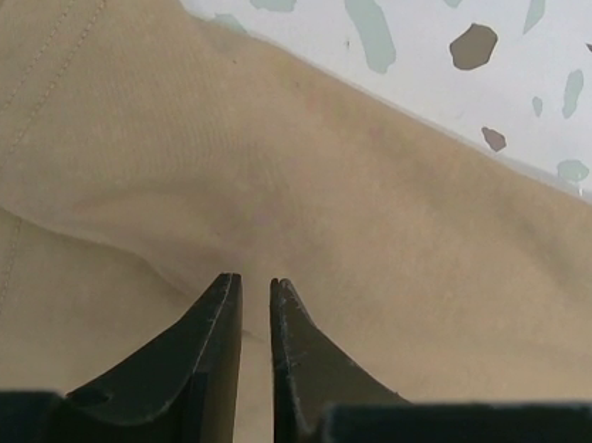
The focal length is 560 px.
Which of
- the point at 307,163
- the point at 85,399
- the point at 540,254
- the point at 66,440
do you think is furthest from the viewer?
the point at 540,254

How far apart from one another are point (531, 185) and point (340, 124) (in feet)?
0.240

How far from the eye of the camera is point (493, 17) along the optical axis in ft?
0.625

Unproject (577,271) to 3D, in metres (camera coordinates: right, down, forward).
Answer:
(0.104, 0.018, 0.205)

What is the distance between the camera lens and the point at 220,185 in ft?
0.574

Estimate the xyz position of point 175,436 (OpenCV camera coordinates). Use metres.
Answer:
(-0.013, 0.023, 0.061)

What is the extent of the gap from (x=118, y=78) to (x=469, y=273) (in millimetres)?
135

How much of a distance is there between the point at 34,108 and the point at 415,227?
128 mm

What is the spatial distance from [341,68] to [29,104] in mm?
97

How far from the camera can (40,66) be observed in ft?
0.519

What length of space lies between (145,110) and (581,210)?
15.7cm

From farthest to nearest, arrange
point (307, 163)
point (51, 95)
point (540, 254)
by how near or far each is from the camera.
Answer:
point (540, 254) > point (307, 163) > point (51, 95)

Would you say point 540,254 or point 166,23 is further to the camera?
point 540,254

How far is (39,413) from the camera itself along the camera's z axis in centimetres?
3.5

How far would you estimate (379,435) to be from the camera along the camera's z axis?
1.31 inches

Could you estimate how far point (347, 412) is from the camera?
3.4 cm

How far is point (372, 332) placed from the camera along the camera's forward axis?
196 mm

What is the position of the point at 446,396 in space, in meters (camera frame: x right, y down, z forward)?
(0.055, 0.064, 0.207)

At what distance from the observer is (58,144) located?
0.161 m

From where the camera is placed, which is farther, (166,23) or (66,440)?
(166,23)

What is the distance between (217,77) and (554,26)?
0.123 m

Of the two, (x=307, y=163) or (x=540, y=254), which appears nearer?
(x=307, y=163)

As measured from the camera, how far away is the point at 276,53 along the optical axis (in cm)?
17.3
